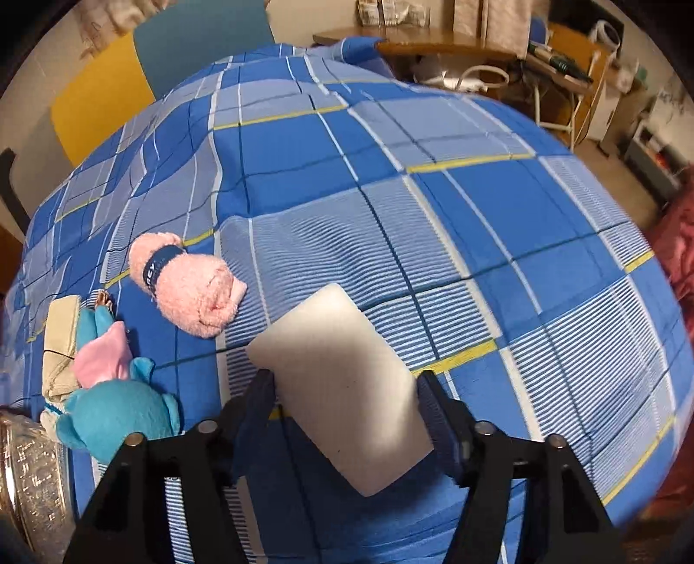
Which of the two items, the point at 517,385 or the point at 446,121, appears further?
the point at 446,121

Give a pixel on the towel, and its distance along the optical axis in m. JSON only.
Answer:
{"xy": [191, 286], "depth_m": 0.147}

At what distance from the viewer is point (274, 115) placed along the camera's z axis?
10.20 inches

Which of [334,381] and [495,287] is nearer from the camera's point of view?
[334,381]

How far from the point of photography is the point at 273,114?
0.260 meters

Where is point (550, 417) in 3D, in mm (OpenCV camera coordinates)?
(124, 69, 114)

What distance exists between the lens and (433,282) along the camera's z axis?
0.163 metres

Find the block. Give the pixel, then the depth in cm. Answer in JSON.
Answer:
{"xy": [342, 377], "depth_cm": 11.5}

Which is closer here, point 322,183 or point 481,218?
point 481,218

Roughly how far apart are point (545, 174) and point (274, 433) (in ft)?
1.087

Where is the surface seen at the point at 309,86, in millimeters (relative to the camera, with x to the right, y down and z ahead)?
(-54, -329, 304)

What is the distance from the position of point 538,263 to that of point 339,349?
0.515 feet

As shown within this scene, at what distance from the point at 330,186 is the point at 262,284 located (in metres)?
0.102

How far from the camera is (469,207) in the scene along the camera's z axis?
185 mm

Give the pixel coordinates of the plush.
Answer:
(117, 416)

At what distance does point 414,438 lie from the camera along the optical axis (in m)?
0.103

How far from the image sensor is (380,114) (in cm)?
25.5

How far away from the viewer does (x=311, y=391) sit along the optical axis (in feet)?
0.378

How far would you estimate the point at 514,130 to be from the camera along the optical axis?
23.0 centimetres

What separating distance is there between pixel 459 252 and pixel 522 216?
7.6cm
